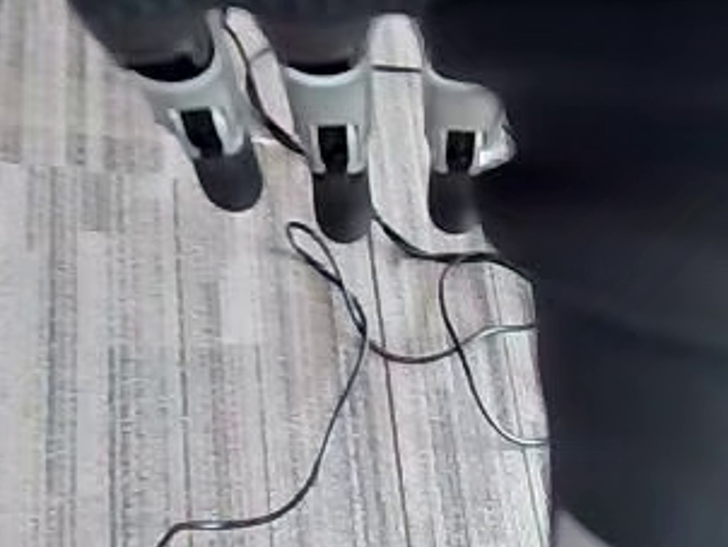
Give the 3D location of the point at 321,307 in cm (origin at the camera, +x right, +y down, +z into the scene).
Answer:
(-3.8, 3.2, 66.9)

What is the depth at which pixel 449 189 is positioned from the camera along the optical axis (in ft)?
0.547

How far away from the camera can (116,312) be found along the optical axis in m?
0.609

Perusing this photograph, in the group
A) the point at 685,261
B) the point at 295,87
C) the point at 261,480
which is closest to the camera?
the point at 685,261

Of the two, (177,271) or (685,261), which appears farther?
(177,271)

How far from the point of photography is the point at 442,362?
68.9 centimetres

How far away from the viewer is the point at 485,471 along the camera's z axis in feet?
2.173

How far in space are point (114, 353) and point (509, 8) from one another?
58.4 centimetres

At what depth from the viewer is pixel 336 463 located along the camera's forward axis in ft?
2.039

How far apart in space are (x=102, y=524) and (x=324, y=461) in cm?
17.6

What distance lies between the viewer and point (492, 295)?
2.402 feet

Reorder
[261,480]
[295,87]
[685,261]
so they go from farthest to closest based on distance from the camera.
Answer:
1. [261,480]
2. [295,87]
3. [685,261]

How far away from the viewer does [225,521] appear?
57.6 centimetres

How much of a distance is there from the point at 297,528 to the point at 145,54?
53.0cm

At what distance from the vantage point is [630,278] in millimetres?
58

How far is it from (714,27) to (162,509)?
58.2 centimetres

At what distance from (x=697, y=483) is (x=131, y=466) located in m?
0.567

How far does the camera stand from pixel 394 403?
659mm

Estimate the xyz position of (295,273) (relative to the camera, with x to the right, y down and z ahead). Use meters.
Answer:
(-0.062, 0.001, 0.673)

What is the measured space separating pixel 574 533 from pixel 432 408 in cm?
60.9

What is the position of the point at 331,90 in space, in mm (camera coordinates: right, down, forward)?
(-6, -36, 150)

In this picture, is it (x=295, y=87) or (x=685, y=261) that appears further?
(x=295, y=87)

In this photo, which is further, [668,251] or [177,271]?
[177,271]
